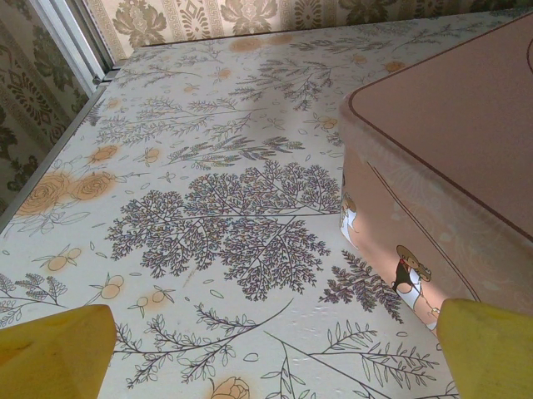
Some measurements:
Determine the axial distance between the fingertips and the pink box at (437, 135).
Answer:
1.7 inches more.
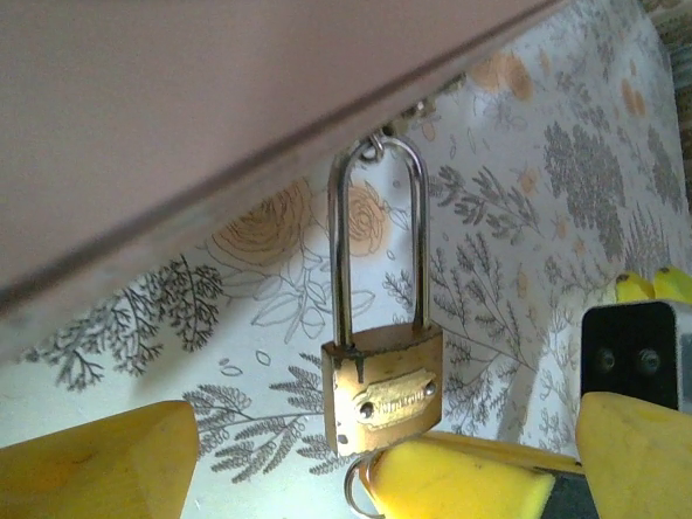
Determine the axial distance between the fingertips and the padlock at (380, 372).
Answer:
0.6 inches more.
